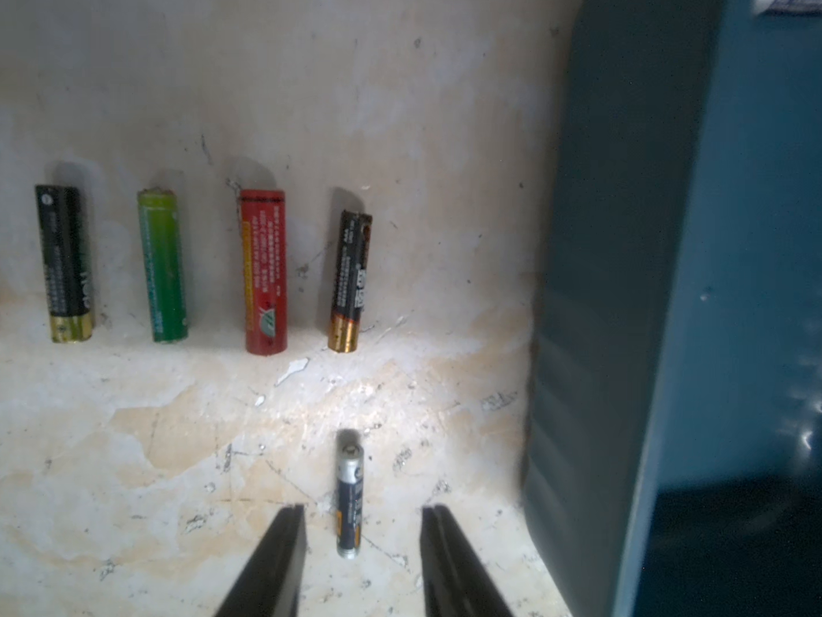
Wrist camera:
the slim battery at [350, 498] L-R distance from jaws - left: 0.3 inches
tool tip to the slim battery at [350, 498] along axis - 1.4 inches
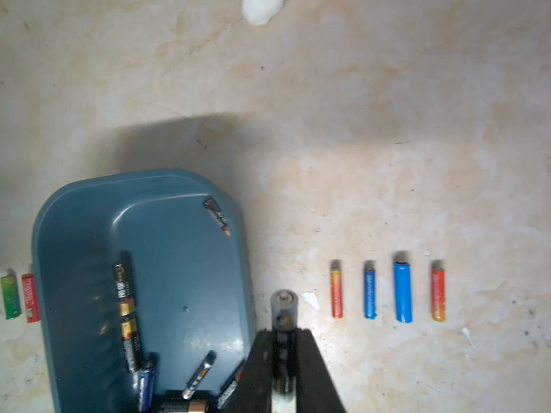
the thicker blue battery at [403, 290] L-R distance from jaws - right: 4.4 inches
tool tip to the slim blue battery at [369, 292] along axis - 3.9 inches
